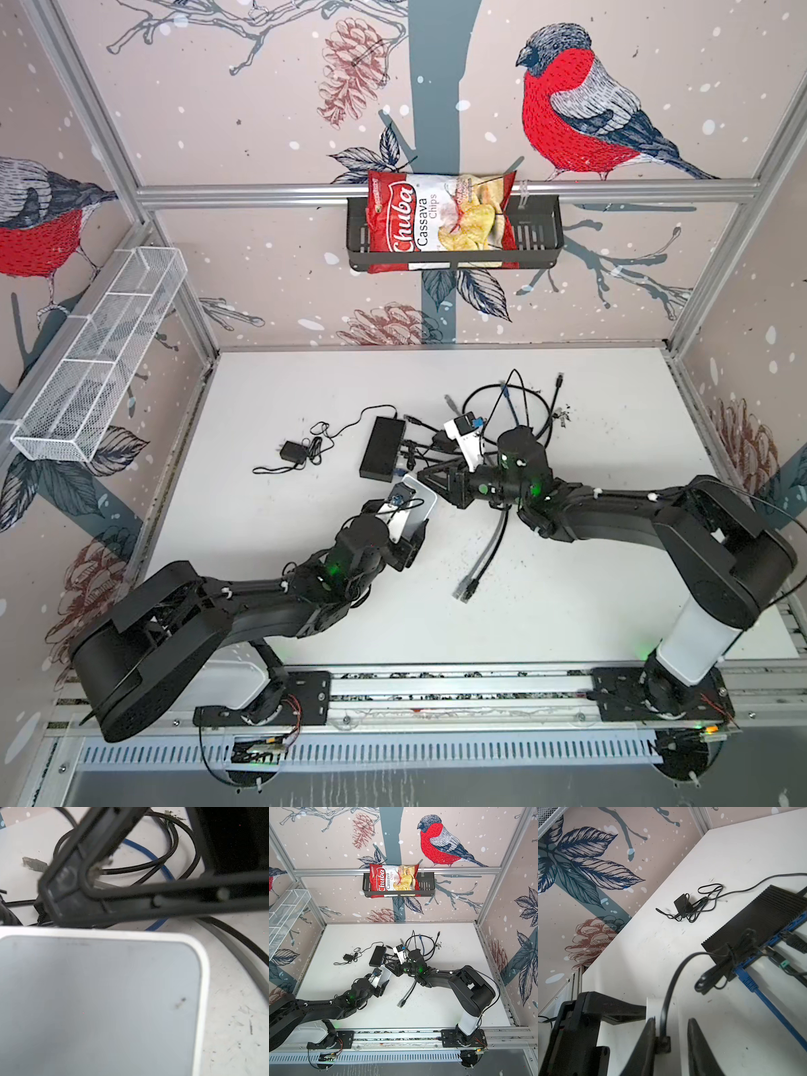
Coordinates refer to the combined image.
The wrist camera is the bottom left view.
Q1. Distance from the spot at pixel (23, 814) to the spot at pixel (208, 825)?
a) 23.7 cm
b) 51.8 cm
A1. b) 51.8 cm

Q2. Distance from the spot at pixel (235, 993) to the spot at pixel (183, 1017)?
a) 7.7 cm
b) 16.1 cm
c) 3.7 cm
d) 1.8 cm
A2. b) 16.1 cm

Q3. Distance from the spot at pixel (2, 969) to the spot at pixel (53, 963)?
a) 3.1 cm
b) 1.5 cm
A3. b) 1.5 cm

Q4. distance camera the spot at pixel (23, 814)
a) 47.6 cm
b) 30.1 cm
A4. a) 47.6 cm

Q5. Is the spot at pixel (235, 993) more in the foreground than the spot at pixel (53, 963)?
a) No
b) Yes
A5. a) No

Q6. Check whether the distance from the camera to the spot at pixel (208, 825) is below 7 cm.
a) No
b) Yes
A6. a) No

